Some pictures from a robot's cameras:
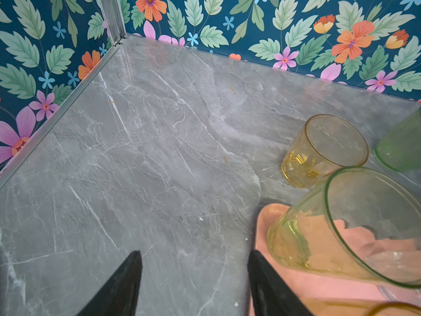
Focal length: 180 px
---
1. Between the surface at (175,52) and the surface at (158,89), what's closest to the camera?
the surface at (158,89)
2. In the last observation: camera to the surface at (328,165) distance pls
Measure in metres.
0.238 metres
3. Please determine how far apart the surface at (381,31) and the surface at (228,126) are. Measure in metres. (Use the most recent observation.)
0.393 metres
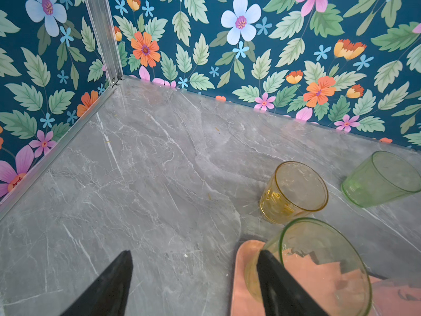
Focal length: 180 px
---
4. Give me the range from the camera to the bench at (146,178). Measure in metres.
0.349 metres
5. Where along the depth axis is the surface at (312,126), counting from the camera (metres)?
0.533 metres
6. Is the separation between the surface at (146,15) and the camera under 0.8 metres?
yep
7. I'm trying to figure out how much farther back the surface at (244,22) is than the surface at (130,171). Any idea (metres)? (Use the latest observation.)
0.072 metres
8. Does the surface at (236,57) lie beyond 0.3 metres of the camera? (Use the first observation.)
yep
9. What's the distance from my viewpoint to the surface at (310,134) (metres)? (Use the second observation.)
0.512 metres
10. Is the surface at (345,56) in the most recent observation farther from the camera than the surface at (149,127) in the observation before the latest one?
yep
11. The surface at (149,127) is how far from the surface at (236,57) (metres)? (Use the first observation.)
0.336 metres
